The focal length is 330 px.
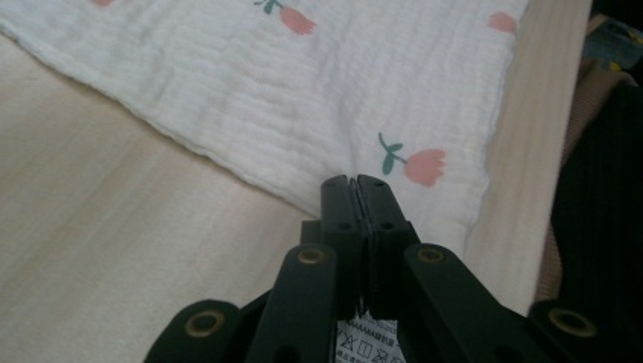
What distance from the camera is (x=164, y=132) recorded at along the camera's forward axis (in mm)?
115

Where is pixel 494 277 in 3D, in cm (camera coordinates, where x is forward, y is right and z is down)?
(11.6, 6.1, 3.4)

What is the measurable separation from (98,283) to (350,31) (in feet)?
0.451

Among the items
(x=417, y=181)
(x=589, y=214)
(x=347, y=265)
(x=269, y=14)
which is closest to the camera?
(x=347, y=265)

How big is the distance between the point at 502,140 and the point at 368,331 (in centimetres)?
10.3

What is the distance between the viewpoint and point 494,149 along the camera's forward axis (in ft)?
0.454

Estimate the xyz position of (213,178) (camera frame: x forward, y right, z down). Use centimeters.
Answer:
(11.2, -3.7, -0.1)

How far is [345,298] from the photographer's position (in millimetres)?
76

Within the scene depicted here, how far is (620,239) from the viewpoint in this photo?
197 mm

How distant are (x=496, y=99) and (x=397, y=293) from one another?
0.378 ft

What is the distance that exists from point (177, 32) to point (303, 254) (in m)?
0.112

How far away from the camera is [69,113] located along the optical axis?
0.112 metres

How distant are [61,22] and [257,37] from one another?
74 millimetres

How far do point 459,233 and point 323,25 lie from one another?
10.6 centimetres

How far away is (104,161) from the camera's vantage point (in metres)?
0.107

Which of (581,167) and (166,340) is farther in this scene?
(581,167)

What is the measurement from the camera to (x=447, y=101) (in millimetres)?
143

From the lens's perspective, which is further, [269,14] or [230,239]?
[269,14]

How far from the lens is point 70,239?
9.7cm

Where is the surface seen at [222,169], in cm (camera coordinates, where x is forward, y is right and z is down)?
(11.4, -3.4, -0.4)

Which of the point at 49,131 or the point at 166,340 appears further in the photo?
the point at 49,131

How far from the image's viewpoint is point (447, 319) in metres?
0.052

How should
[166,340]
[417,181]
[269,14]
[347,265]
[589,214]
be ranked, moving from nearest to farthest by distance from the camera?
[166,340], [347,265], [417,181], [269,14], [589,214]
